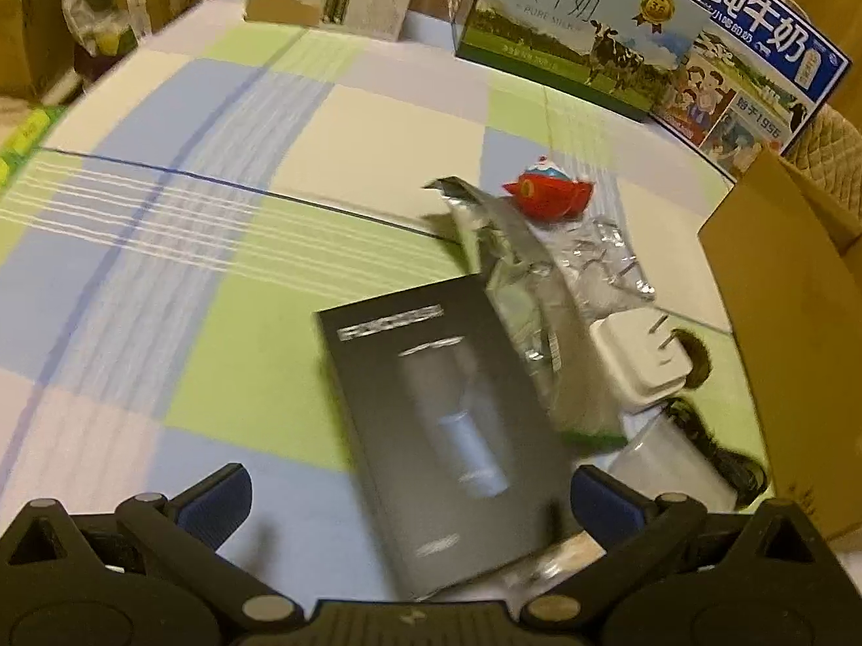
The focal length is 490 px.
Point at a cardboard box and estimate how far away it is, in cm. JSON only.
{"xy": [818, 258], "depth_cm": 27.1}
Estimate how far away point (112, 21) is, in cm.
66.8
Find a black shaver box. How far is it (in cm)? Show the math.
Location: (462, 461)
Endpoints: (356, 460), (536, 396)
Size in the image = √((536 − 356)² + (460 − 396)²) = 191 px
Physical size ≈ 7.6 cm
Distance from the camera = focal length × physical size / size in the image = 490 × 7.6 / 191 = 19.5 cm
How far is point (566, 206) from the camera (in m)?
0.346
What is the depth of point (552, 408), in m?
0.217
